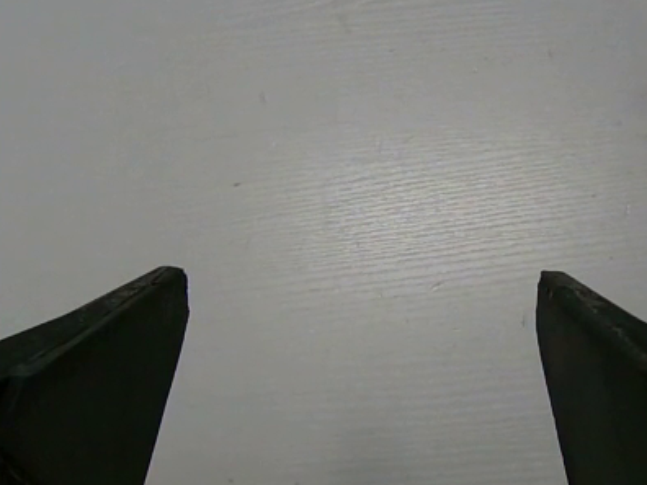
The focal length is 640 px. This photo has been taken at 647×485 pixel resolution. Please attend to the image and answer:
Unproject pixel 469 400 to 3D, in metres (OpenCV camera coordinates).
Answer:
(0.075, 0.081, 0.328)

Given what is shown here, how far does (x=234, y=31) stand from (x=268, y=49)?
2.4 centimetres

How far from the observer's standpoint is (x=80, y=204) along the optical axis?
373 mm

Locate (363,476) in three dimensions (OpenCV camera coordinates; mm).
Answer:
(21, 118, 329)

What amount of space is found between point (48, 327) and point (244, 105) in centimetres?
27.6

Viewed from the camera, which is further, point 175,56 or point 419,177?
point 175,56

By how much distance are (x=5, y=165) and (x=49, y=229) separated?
0.049 m

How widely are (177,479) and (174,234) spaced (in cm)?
12.8

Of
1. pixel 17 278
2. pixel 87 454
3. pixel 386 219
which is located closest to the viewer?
pixel 87 454

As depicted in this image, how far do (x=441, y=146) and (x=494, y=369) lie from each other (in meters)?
0.124

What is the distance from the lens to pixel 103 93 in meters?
0.383

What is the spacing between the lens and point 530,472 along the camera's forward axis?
318 millimetres

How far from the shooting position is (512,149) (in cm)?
34.6

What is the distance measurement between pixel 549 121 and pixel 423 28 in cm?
9.1

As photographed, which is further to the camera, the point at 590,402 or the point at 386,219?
the point at 386,219

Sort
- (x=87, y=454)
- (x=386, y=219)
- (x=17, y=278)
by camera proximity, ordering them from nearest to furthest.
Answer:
(x=87, y=454)
(x=386, y=219)
(x=17, y=278)

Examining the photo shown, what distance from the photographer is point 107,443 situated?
0.376ft

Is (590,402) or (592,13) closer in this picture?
(590,402)

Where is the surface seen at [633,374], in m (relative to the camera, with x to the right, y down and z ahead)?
(0.044, 0.019, 0.089)

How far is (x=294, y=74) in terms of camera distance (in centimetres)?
37.0

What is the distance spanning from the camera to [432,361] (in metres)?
0.333

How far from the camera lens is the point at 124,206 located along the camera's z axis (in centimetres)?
37.0

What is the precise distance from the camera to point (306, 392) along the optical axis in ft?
1.114
